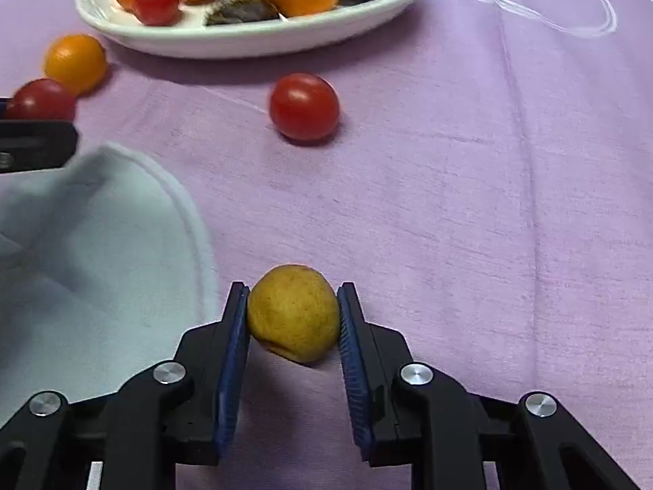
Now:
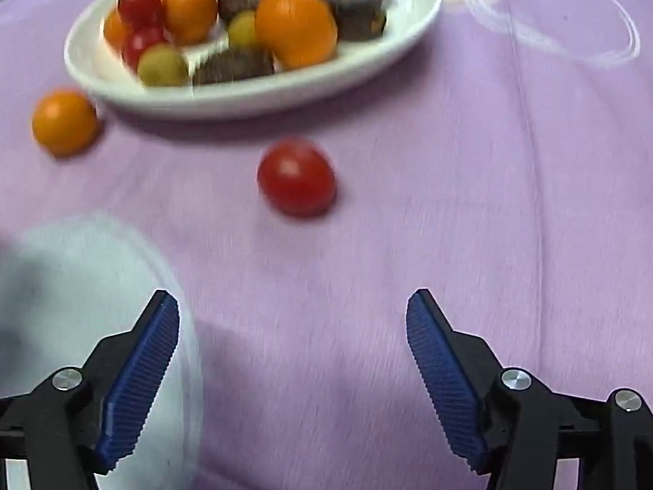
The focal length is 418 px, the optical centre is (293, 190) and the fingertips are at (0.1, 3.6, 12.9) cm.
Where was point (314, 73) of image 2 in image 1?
[319, 19]
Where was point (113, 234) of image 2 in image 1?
[126, 160]
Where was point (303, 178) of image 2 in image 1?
[312, 103]
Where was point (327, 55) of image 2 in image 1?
[329, 8]
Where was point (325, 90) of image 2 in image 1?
[328, 36]
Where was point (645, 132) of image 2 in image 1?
[620, 91]
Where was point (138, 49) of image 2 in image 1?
[150, 0]
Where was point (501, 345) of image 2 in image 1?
[499, 257]
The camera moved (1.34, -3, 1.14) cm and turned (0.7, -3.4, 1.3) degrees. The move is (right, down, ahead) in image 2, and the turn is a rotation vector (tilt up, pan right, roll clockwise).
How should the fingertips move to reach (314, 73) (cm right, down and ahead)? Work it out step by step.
Match in image 1: (319, 19)
Lens distortion: too large to triangulate
Depth ≈ 17.4 cm
Right of the camera = (x − centre x) × depth ÷ focal length = (314 − 293) × 17.4 ÷ 418 = 0.9 cm
Down from the camera = (y − centre y) × depth ÷ focal length = (73 − 190) × 17.4 ÷ 418 = -4.9 cm
Offset = (right, down, depth) − fingertips = (0.9, -4.9, 17.4) − (0.1, 3.6, 12.9) = (0.8, -8.5, 4.5) cm
Is that point where the fingertips would close? no
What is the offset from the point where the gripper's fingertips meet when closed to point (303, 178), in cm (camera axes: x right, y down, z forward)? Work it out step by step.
Match in image 1: (312, 103)
Lens distortion: small
With the camera's turn undone = (312, 103) rotated by (-0.7, 3.4, -1.3) degrees = (335, 107)
Shift in y = 107 − 178 = -71 px
Pixels from centre = 107 − 190 = -83 px
Depth = (focal length × move down − pixels from centre × move ahead) ÷ shift = (418 × (-3) − (-83) × 1.14) ÷ (-71) = (-1254 − (-94.62)) ÷ (-71) = -1159.38 ÷ (-71) = 16.3 cm
Right of the camera = (x − centre x) × depth ÷ focal length = (303 − 293) × 16.3 ÷ 418 = 0.4 cm
Down from the camera = (y − centre y) × depth ÷ focal length = (178 − 190) × 16.3 ÷ 418 = -0.5 cm
Offset = (right, down, depth) − fingertips = (0.4, -0.5, 16.3) − (0.1, 3.6, 12.9) = (0.3, -4.1, 3.4) cm
Is that point where the fingertips would close? no
